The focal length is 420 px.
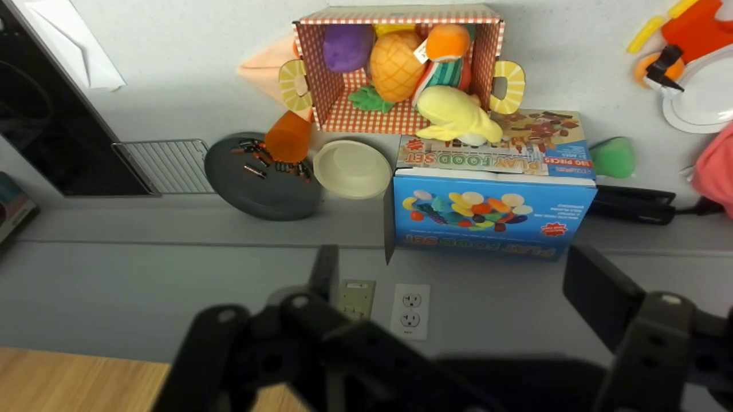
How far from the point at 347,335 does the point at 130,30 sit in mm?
808

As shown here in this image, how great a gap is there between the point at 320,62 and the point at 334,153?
22.6cm

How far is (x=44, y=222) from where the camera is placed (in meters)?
1.151

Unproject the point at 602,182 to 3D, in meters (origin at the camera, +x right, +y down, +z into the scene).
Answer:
(0.437, -0.045, 0.786)

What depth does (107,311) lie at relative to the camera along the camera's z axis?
0.922 metres

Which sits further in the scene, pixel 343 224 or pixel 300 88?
pixel 343 224

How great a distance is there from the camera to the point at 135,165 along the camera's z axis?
98.9 centimetres

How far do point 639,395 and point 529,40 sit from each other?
63.4cm

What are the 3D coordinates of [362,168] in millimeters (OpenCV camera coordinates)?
(-12, -77, 843)

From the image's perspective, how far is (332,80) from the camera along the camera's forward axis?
67.0 centimetres

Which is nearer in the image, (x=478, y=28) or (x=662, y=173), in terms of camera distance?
(x=478, y=28)

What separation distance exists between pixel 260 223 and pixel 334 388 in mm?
947

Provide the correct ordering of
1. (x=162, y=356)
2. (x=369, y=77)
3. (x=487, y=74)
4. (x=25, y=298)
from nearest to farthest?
(x=487, y=74)
(x=369, y=77)
(x=162, y=356)
(x=25, y=298)

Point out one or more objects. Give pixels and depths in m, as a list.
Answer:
- blue box (492, 199): 0.619 m

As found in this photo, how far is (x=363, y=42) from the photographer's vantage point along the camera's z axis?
600 millimetres

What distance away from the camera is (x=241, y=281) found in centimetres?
91.0

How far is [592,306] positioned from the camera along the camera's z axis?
140mm

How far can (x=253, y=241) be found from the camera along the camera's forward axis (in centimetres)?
97.8
